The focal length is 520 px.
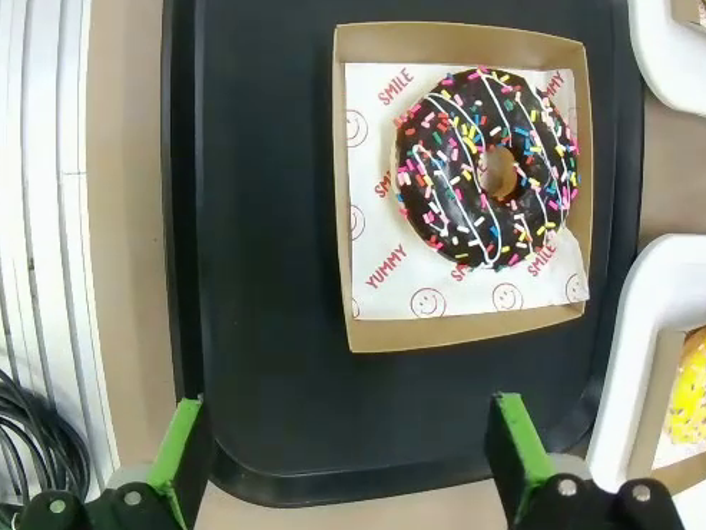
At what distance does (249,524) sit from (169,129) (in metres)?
0.21

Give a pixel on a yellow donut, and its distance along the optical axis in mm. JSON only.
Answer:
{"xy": [705, 386], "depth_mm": 285}

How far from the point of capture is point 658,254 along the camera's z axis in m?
0.27

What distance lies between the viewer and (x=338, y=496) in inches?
9.99

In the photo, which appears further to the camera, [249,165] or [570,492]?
[249,165]

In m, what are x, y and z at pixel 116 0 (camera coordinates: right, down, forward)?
(-0.106, -0.120, 0.199)

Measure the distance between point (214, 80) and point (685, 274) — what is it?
29.6cm

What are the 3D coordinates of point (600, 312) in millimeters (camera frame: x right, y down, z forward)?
(141, 28, 275)

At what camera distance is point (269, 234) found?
9.02 inches

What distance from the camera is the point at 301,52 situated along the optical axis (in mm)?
214

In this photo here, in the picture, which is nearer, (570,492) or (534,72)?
(570,492)

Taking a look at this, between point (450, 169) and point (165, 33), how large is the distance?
13.6 cm

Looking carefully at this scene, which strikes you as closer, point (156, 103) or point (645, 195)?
point (156, 103)

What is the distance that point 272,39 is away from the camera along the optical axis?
0.695ft

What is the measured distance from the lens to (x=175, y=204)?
0.692 ft

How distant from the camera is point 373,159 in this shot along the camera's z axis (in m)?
0.23

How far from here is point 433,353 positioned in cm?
25.0

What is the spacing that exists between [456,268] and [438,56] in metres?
0.10
